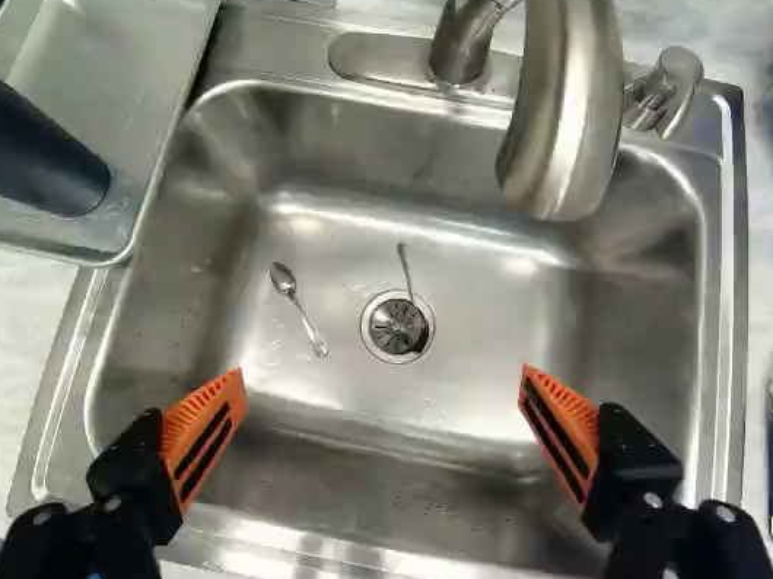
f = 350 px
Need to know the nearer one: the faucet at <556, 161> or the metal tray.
The faucet is closer.
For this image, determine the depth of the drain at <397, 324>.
Approximately 537 mm.
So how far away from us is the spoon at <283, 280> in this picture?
That's 530 mm.
